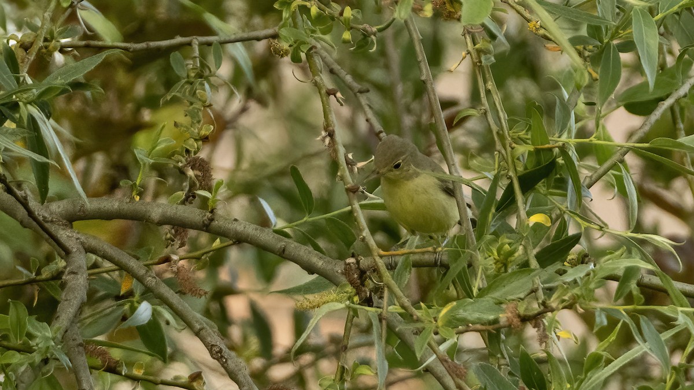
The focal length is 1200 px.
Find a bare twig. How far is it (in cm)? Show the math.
Location: (444, 138)
Edge pixels: (410, 15), (483, 283)
Apparent span = √((483 − 410)² + (283 − 15)²) = 278 px
Real span ≈ 13.3 cm
Depth = focal length × real span / apparent span = 1200 × 13.3 / 278 = 57.4 cm
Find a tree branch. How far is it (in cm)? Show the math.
Location: (202, 225)
Edge pixels: (47, 203), (341, 264)
Apparent span = √((341 − 47)² + (264 − 203)²) = 300 px
Real span ≈ 15.2 cm
Depth = focal length × real span / apparent span = 1200 × 15.2 / 300 = 60.8 cm
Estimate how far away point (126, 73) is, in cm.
80.5
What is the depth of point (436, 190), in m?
0.830
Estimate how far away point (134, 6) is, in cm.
79.2
